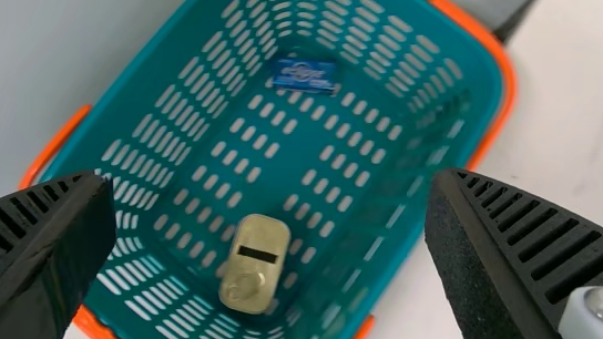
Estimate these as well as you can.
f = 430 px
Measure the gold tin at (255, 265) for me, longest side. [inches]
roughly 4.0 inches
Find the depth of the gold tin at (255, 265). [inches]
roughly 18.0 inches
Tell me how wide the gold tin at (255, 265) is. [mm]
roughly 57 millimetres
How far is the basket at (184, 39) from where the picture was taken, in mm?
roughly 369 millimetres
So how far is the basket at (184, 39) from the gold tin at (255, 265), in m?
roughly 0.240 metres
